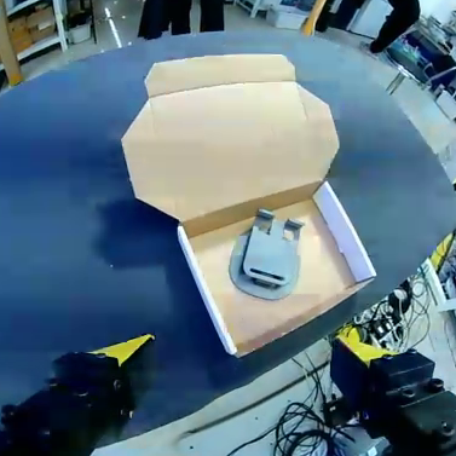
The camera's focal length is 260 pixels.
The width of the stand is 7.7 centimetres.
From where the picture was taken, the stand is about 28.1 centimetres away.
